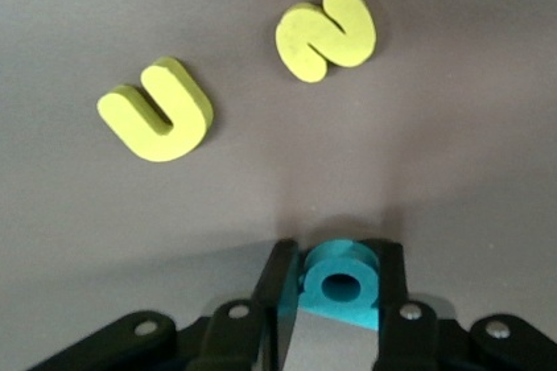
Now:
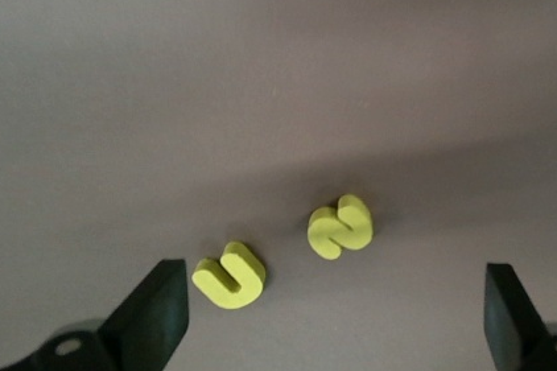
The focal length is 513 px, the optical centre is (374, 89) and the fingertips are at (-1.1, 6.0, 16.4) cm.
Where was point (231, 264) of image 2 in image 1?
[159, 89]
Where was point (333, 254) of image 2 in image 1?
[314, 73]
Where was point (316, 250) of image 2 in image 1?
[288, 65]
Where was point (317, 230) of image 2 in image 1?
[291, 30]
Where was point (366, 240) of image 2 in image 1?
[365, 53]
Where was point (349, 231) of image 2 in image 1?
[340, 34]
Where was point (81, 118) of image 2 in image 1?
out of view
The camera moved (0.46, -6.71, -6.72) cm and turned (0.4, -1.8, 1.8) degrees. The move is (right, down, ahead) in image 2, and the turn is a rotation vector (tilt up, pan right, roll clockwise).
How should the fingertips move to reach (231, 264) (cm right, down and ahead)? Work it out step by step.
Match in image 1: (159, 89)
Lens distortion: small
With the camera's turn undone = (159, 89) rotated by (-0.4, 1.8, -1.8) degrees = (178, 99)
Parallax in y = 99 - 264 = -165 px
Pixels from centre = 99 - 89 = 10 px
Depth = (focal length · move down - pixels from centre · move ahead) / parallax = (513 · (-6.71) - 10 · (-6.72)) / (-165) = (-3442.23 - (-67.2)) / (-165) = -3375.03 / (-165) = 20.5 cm
Right of the camera = (x - centre x) · depth / focal length = (231 - 374) · 20.5 / 513 = -5.7 cm
Down from the camera = (y - centre y) · depth / focal length = (264 - 89) · 20.5 / 513 = 7.0 cm
Offset = (right, down, depth) - fingertips = (-5.7, 7.0, 20.5) - (-1.1, 6.0, 16.4) = (-4.6, 1.0, 4.1) cm
Is that point where the fingertips would close? no
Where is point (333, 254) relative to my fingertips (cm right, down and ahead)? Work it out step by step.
Match in image 1: (314, 73)
Lens distortion: small
With the camera's turn undone = (314, 73) rotated by (-0.4, 1.8, -1.8) degrees = (330, 78)
Parallax in y = 78 - 254 = -176 px
Pixels from centre = 78 - 89 = -11 px
Depth = (focal length · move down - pixels from centre · move ahead) / parallax = (513 · (-6.71) - (-11) · (-6.72)) / (-176) = (-3442.23 - 73.92) / (-176) = -3516.15 / (-176) = 20.0 cm
Right of the camera = (x - centre x) · depth / focal length = (333 - 374) · 20.0 / 513 = -1.6 cm
Down from the camera = (y - centre y) · depth / focal length = (254 - 89) · 20.0 / 513 = 6.4 cm
Offset = (right, down, depth) - fingertips = (-1.6, 6.4, 20.0) - (-1.1, 6.0, 16.4) = (-0.5, 0.4, 3.6) cm
Is that point where the fingertips would close? no
